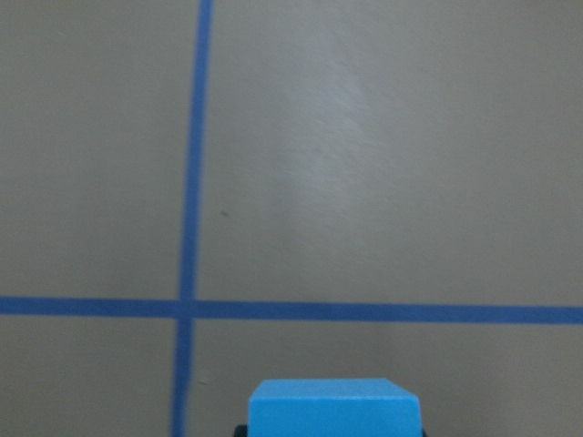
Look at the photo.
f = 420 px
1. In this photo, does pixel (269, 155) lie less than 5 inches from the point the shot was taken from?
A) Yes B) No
B)
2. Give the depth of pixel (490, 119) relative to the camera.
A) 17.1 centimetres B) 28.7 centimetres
B)
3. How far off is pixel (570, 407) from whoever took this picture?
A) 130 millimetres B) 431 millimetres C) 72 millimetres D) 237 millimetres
D)
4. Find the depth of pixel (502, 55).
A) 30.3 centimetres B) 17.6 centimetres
A)
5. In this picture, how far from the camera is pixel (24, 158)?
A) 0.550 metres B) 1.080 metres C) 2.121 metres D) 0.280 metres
D)
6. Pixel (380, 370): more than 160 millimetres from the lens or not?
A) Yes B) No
A)
